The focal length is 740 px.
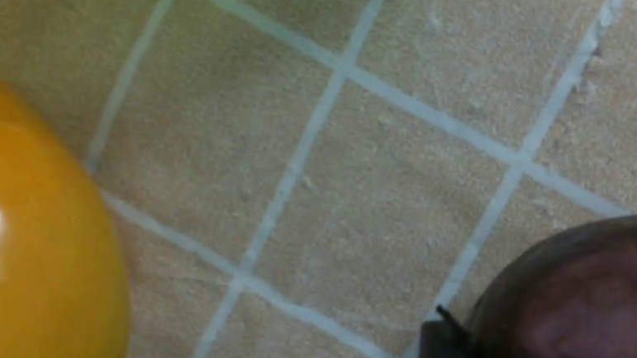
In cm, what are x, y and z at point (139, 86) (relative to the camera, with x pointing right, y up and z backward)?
(-3.7, 1.9, -15.8)

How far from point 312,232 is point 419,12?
0.159 ft

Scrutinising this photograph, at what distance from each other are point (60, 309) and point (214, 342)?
0.036 metres

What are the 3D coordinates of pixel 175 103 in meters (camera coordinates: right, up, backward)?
(-0.029, 0.016, -0.157)

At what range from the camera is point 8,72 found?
16.4 centimetres

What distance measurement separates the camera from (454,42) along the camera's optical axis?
144 millimetres

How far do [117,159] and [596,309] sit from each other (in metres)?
0.103

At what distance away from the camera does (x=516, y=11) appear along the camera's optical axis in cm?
14.1

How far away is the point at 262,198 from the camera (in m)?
0.153

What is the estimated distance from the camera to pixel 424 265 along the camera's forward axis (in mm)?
146

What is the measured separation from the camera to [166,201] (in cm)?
15.7

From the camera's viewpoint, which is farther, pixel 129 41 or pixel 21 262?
pixel 129 41

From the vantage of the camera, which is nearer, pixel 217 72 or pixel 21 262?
pixel 21 262

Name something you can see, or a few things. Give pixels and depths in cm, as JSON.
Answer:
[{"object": "dark purple mangosteen", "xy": [627, 298], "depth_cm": 9.6}]

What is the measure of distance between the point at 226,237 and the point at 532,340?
0.073m

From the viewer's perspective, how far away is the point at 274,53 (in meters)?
0.152

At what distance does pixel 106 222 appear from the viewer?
14.5 centimetres

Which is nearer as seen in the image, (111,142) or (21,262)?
(21,262)
